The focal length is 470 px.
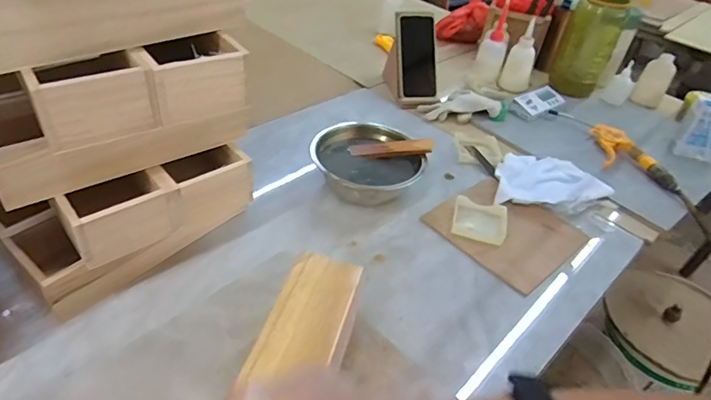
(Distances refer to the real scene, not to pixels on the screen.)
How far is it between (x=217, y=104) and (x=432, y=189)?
40.2cm

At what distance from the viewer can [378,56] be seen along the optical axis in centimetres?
121.0

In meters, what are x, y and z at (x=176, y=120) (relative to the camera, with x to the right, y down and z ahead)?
(-0.185, -0.082, 0.475)

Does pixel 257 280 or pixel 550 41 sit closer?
pixel 257 280

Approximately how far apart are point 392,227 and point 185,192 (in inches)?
12.08

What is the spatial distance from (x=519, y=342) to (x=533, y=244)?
0.593ft

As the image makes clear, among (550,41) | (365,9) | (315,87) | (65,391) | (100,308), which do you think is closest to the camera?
(65,391)

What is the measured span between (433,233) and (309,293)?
0.299 meters

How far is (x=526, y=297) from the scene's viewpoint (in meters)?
0.609

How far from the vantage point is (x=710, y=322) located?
1198mm

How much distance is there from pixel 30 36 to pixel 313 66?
2.166 ft

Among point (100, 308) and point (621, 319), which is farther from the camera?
point (621, 319)

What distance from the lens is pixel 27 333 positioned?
49.6 centimetres

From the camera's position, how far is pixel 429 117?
3.102ft

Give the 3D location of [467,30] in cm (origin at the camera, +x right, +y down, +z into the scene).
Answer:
(28.7, -43.6, 121.1)

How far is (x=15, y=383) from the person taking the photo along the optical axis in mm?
439

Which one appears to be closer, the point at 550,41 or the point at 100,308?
the point at 100,308

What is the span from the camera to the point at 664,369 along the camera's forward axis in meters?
1.125

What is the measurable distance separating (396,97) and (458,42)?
0.374 metres

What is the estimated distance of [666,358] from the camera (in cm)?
111.6

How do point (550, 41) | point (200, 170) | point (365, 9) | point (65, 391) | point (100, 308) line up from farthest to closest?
point (365, 9), point (550, 41), point (200, 170), point (100, 308), point (65, 391)

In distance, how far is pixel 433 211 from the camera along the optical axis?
0.702 m

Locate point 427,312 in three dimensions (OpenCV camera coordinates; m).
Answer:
(0.087, 0.136, 0.572)
